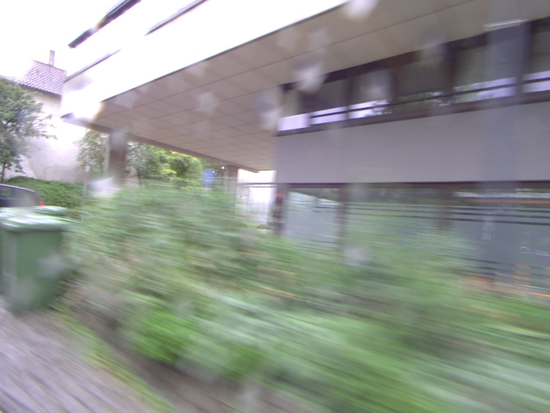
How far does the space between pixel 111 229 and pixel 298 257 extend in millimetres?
2144

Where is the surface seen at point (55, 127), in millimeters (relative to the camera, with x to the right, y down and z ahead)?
(-14851, -5136, 22585)

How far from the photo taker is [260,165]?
2583 centimetres

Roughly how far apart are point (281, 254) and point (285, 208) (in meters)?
7.47

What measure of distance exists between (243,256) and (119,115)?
14.4 metres

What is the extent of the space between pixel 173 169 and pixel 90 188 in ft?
24.9

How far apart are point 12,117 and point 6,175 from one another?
674cm

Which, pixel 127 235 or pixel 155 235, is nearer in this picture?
pixel 155 235

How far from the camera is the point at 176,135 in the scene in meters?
18.9

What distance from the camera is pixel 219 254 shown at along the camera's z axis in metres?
3.71

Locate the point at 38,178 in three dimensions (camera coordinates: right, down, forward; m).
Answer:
(-17.25, -1.95, 24.15)

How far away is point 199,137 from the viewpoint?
739 inches

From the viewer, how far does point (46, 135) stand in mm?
24464

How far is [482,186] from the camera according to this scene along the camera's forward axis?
722 cm

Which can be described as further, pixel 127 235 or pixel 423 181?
pixel 423 181

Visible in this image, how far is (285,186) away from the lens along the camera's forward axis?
1051 cm

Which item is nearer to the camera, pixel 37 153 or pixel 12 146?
pixel 12 146

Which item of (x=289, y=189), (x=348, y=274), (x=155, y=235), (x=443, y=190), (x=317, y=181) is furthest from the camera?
(x=289, y=189)

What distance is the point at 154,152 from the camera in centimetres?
2659

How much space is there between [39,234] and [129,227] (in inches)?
38.3

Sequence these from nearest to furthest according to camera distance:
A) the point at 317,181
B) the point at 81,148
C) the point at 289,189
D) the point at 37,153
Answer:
the point at 317,181, the point at 289,189, the point at 37,153, the point at 81,148

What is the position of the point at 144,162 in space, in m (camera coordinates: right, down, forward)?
(-10.19, -3.25, 26.14)

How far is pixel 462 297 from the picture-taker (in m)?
4.20
